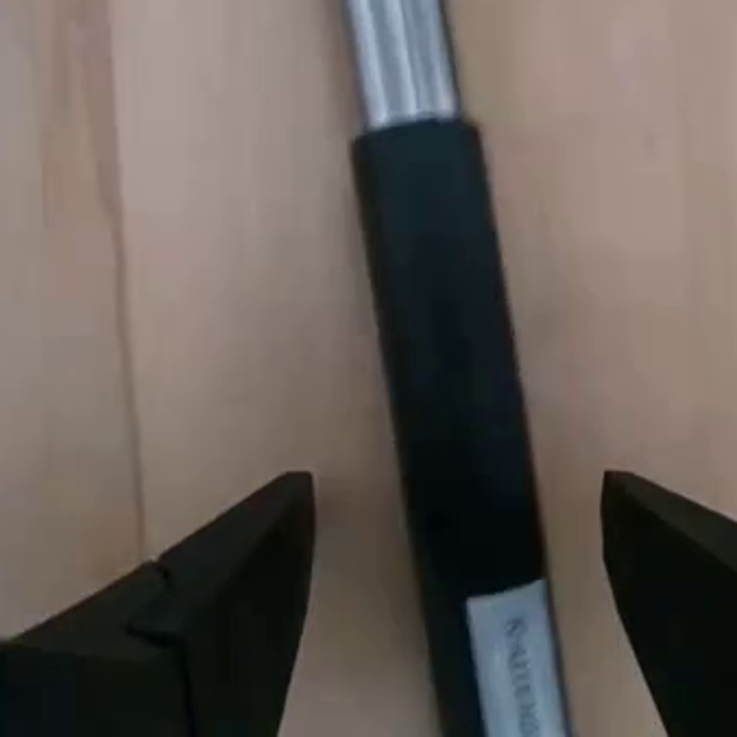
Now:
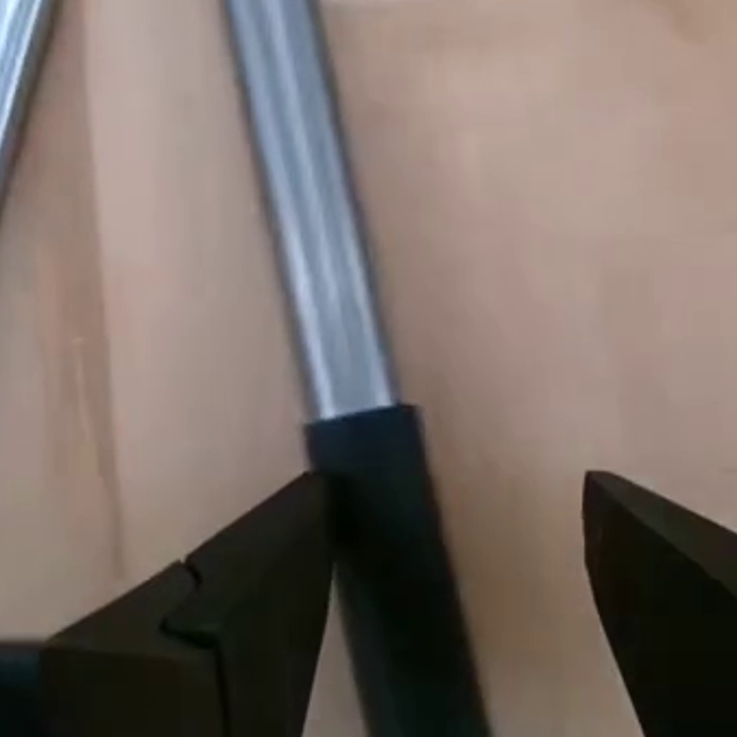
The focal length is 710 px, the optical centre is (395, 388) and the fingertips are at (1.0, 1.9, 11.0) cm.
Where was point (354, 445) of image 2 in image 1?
[412, 170]
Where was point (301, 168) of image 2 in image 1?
out of view
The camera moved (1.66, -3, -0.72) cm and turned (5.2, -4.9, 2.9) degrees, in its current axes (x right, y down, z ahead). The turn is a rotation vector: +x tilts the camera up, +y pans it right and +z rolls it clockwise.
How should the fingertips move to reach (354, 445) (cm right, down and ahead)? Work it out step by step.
Match in image 1: (412, 170)
Lens distortion: small
Without the rotation = (412, 170) rotated by (-5.2, 4.9, -2.9) degrees = (463, 236)
Shift in y = 236 - 445 = -209 px
Pixels from centre = 236 - 388 = -152 px
Depth = (focal length · move down - pixels from centre · move ahead) / shift = (710 · (-3) - (-152) · (-0.72)) / (-209) = (-2130 - 109.44) / (-209) = -2239.44 / (-209) = 10.7 cm
Right of the camera = (x - centre x) · depth / focal length = (354 - 395) · 10.7 / 710 = -0.6 cm
Down from the camera = (y - centre y) · depth / focal length = (445 - 388) · 10.7 / 710 = 0.9 cm
From the fingertips = (right, down, depth) - fingertips = (-0.6, 0.9, 10.7) - (1.0, 1.9, 11.0) = (-1.6, -1.0, -0.3) cm
Between the fingers? maybe
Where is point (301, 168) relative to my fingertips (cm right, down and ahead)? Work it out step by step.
Match in image 1: out of view, so can't triangulate
Depth by eye ≈ 11.7 cm
Right of the camera = (x - centre x) · depth / focal length = (301 - 395) · 11.7 / 710 = -1.5 cm
Down from the camera = (y - centre y) · depth / focal length = (168 - 388) · 11.7 / 710 = -3.6 cm
From the fingertips = (right, down, depth) - fingertips = (-1.5, -3.6, 11.7) - (1.0, 1.9, 11.0) = (-2.5, -5.5, 0.7) cm
Between the fingers? no
